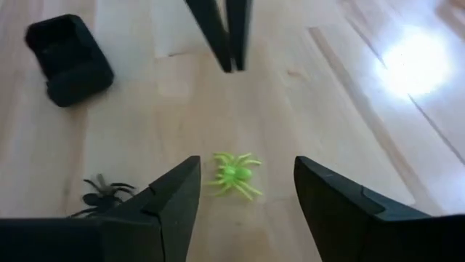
**Question:** If a caption for this image read 'the black spider seen at [102, 200] is on the right, the green spider seen at [235, 175] is on the left', would the caption contain an error?
1. yes
2. no
**Answer:** 1

**Question:** If the gripper slid straight sideways into the black spider seen at [102, 200], which side of the black spider seen at [102, 200], as the camera sees it, would take the hit, left or right?
1. left
2. right
**Answer:** 2

